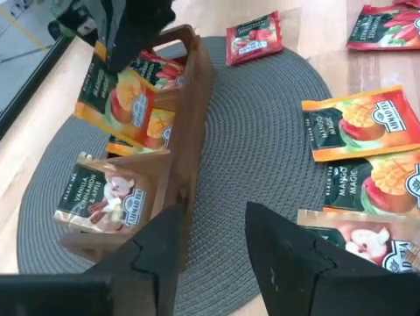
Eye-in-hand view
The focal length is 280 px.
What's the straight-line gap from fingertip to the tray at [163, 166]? 12.4 cm
